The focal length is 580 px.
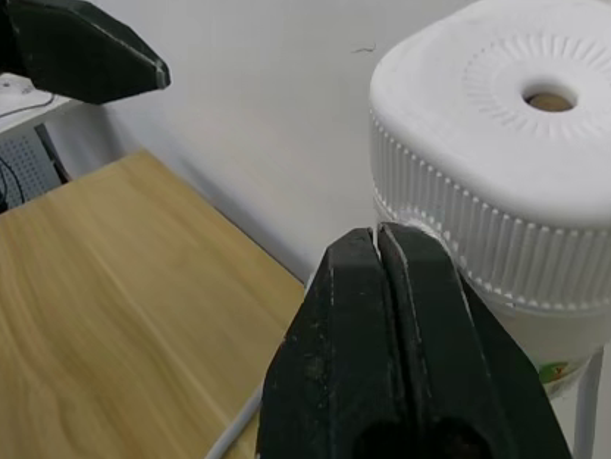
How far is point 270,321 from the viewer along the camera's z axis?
42.1cm

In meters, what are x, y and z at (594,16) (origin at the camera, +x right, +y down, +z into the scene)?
(0.053, -0.039, 0.101)

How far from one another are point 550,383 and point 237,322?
0.34 meters

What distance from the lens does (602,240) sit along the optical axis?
76 millimetres

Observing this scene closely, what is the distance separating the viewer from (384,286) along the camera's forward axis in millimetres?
75

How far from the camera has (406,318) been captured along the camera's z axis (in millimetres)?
71

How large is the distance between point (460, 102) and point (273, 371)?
0.05 m

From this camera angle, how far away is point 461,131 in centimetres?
8.6

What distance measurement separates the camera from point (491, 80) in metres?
0.09

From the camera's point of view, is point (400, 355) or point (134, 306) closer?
point (400, 355)

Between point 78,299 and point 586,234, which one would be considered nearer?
point 586,234

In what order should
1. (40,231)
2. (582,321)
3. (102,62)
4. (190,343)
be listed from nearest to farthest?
(582,321)
(102,62)
(190,343)
(40,231)

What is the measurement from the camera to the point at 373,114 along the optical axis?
0.323 ft

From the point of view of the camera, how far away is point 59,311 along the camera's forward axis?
47.4 centimetres

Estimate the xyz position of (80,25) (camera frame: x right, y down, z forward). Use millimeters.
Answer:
(-57, -52, 144)

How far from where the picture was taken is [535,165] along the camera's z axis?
0.08 meters

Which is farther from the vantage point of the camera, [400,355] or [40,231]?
[40,231]

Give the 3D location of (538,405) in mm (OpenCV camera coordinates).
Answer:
(25, 19, 62)

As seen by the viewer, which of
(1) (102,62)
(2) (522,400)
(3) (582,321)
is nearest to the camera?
(2) (522,400)

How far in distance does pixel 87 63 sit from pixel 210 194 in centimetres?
41.9

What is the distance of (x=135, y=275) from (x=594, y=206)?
455mm

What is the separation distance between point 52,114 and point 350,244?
0.89 m

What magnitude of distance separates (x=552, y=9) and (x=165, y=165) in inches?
21.92
